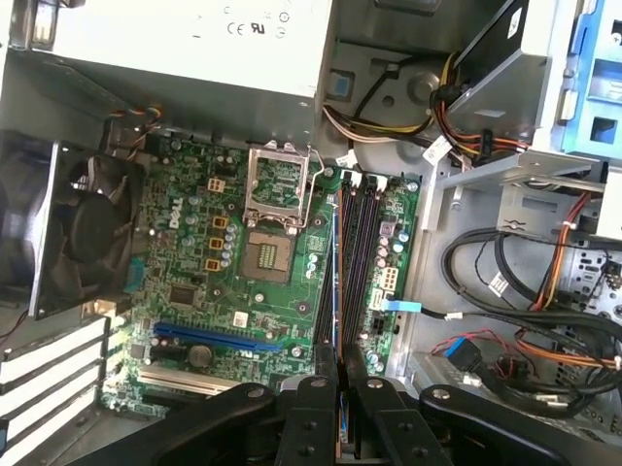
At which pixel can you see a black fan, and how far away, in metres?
(79, 234), 0.218 metres

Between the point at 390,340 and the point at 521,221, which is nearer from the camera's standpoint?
the point at 521,221

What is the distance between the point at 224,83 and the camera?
185 millimetres

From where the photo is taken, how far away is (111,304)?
310 millimetres

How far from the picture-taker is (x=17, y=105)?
184mm

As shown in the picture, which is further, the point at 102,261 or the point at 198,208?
the point at 198,208

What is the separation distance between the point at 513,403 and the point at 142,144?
32.8 cm

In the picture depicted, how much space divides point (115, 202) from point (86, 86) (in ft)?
0.23

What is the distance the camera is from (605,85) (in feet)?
0.58

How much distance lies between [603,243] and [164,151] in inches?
13.89

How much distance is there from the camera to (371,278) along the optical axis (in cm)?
32.8

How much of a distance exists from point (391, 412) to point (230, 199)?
10.25 inches

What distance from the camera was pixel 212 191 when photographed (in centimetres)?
32.7

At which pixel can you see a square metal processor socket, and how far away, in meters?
(277,208), 0.324 meters

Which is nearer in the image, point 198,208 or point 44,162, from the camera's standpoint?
point 44,162

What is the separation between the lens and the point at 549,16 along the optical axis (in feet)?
0.59

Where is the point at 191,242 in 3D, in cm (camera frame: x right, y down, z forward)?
(-10.2, 0.4, 32.8)

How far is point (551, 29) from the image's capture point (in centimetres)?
17.9

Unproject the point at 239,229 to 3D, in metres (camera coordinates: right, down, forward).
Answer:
(-0.061, -0.006, 0.328)
